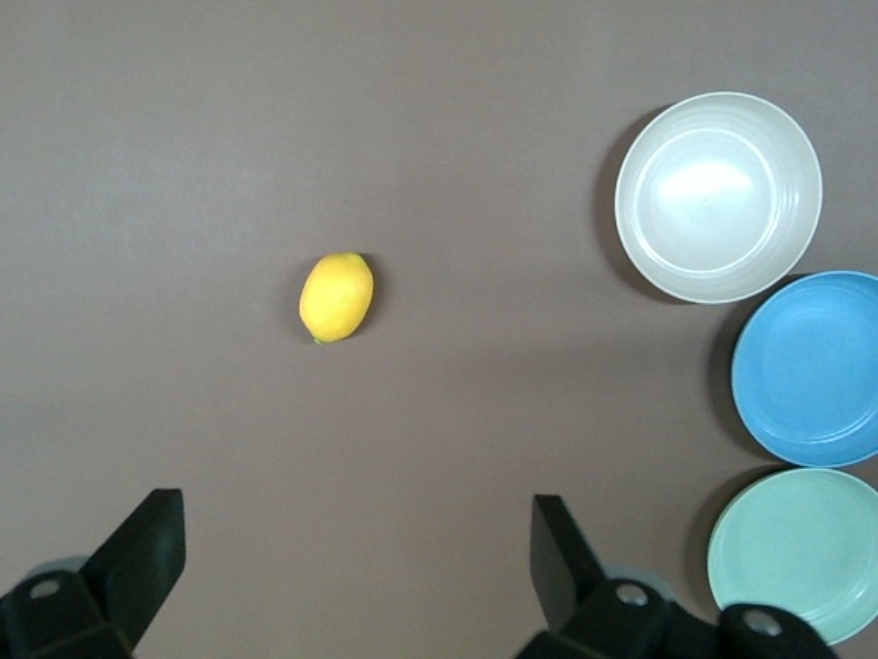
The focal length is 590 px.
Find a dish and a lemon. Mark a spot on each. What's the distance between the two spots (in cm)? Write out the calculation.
Dish: pixel (720, 191), depth ≈ 57.0 cm
Lemon: pixel (338, 289), depth ≈ 53.1 cm
Gap in the image plane ≈ 38.0 cm
Depth gap = 57.0 - 53.1 = 3.9 cm
Straight-line distance = √(gap in the image plane² + depth gap²) = √(38.0² + 3.9²) = 38.2 cm
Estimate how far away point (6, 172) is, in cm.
57.0
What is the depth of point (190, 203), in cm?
57.5
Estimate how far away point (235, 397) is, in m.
0.598
